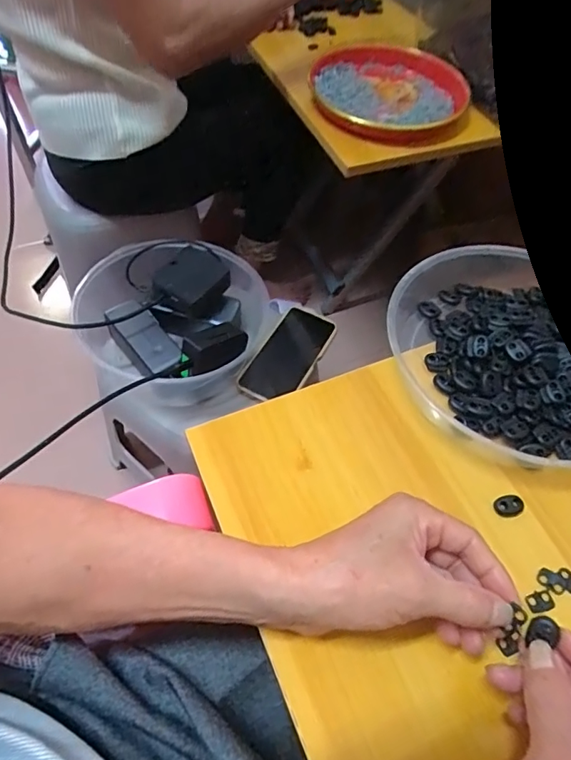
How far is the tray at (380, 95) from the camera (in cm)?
71.4
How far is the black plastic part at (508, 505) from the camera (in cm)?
37.2
